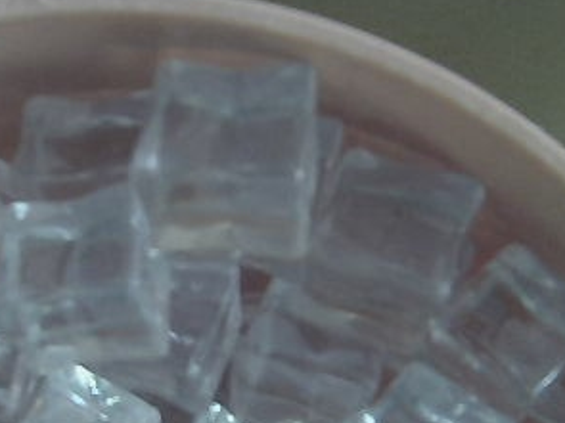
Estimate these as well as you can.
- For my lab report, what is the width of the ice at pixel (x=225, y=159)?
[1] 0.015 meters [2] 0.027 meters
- 2
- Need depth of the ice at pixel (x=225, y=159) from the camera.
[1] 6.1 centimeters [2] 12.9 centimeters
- 2
